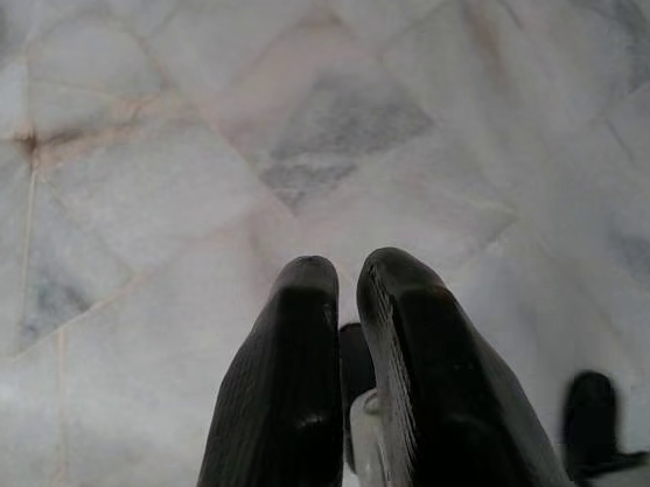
Prompt: the depth at the spot at pixel (21, 467)?
[1] 106 centimetres
[2] 63 centimetres
[3] 177 centimetres
Response: 2

Prompt: Estimate the true distance between the spot at pixel (302, 178) and the spot at pixel (188, 113).
[1] 20 centimetres
[2] 38 centimetres
[3] 5 centimetres
[4] 10 centimetres
Response: 1

Prompt: What's the z-distance of the spot at pixel (163, 460) from the camera?
[1] 64 centimetres
[2] 41 centimetres
Response: 1

Prompt: From this vantage point, how far off is the spot at pixel (298, 134)?
[1] 147 centimetres
[2] 69 centimetres
Response: 2

Prompt: Compute the depth of the spot at pixel (302, 178) in camera coordinates.
[1] 10 centimetres
[2] 19 centimetres
[3] 69 centimetres
[4] 36 centimetres
Response: 3

